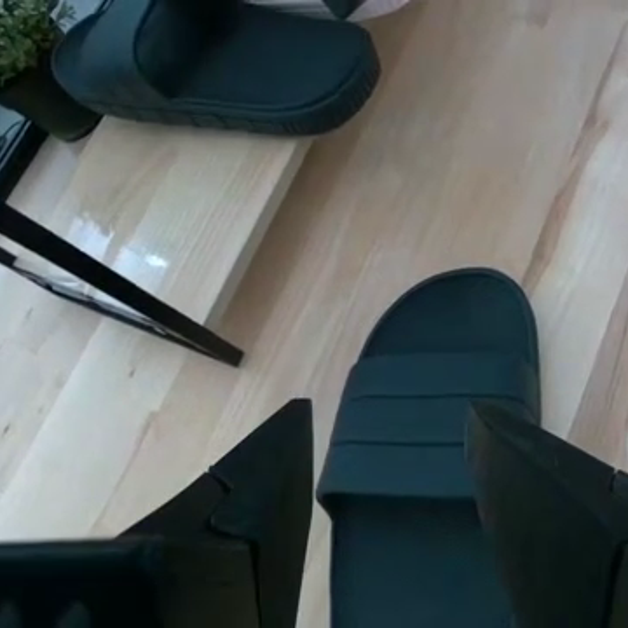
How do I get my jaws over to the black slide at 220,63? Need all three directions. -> left by 86mm, up by 87mm, forward by 301mm
